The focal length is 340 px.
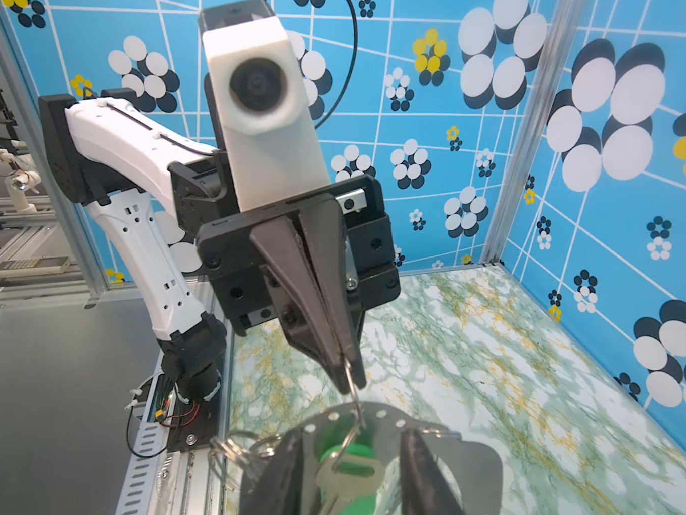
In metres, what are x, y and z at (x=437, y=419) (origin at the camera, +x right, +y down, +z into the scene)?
(0.161, 0.256, 0.571)

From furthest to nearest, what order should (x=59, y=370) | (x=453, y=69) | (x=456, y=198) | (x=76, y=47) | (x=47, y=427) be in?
1. (x=456, y=198)
2. (x=453, y=69)
3. (x=59, y=370)
4. (x=76, y=47)
5. (x=47, y=427)

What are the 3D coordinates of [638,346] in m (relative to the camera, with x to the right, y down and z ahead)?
(0.560, 0.159, 0.629)

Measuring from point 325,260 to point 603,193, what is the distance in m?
0.767

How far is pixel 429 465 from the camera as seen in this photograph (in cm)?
7.4

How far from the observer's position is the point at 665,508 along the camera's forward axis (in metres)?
0.470

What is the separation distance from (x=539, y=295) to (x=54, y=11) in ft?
3.650

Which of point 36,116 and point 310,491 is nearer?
point 310,491

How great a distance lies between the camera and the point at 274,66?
0.124 m

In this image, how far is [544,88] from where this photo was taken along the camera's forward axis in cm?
76.8

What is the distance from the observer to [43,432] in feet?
1.731

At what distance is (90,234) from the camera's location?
0.731m

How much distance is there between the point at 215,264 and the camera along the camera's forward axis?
0.170 m

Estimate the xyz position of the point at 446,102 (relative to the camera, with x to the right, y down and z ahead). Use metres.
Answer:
(0.237, -0.331, 0.758)

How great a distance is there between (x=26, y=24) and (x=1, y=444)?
1.993 feet

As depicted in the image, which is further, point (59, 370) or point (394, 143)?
point (394, 143)

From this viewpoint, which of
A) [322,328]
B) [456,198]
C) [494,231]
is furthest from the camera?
[494,231]

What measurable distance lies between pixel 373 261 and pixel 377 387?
1.547ft

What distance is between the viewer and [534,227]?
85.5 cm

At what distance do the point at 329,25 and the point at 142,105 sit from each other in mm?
380

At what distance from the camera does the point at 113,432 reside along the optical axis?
0.532 m

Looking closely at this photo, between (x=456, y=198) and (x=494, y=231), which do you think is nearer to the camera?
(x=456, y=198)

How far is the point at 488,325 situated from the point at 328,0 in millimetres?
698
